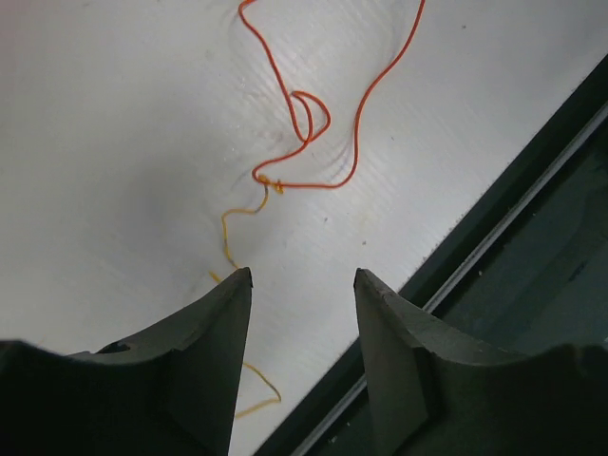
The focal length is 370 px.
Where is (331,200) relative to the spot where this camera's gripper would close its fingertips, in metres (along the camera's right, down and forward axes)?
(0.015, -0.036, 0.063)

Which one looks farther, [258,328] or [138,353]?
[258,328]

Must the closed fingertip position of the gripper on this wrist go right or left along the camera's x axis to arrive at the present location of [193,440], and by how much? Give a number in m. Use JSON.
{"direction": "left", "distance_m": 0.022}

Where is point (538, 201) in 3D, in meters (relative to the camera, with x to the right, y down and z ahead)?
(0.154, -0.021, 0.246)

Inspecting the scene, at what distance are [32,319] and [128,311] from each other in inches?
1.82

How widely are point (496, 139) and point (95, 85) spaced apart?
22.3 centimetres

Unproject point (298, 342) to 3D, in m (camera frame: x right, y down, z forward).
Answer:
(-0.005, 0.067, 0.229)

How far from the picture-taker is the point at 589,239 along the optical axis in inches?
10.22

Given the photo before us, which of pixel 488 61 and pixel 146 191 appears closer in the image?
pixel 146 191

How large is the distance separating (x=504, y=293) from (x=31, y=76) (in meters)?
0.296

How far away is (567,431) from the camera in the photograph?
0.034 meters

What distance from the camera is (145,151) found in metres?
0.184

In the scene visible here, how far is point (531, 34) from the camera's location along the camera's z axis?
21.8 cm

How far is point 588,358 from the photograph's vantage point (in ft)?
0.107

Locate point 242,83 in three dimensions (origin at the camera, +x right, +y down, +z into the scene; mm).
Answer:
(-32, -76, 188)

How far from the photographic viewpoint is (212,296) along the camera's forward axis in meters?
0.111

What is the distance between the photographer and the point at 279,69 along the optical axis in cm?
19.0

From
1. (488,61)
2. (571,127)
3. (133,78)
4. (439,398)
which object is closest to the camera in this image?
(439,398)

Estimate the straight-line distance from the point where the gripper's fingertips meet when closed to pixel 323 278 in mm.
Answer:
75

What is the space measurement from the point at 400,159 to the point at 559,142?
11.3 cm

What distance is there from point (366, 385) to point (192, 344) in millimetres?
200

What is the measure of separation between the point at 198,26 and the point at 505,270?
0.236 metres

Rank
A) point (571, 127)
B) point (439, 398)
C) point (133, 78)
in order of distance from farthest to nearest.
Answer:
point (571, 127) → point (133, 78) → point (439, 398)

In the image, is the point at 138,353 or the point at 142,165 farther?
the point at 142,165

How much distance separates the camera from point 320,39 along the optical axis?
192 mm

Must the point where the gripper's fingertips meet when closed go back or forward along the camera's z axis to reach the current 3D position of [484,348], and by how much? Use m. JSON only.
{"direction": "back", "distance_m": 0.076}

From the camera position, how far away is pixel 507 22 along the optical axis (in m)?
0.213
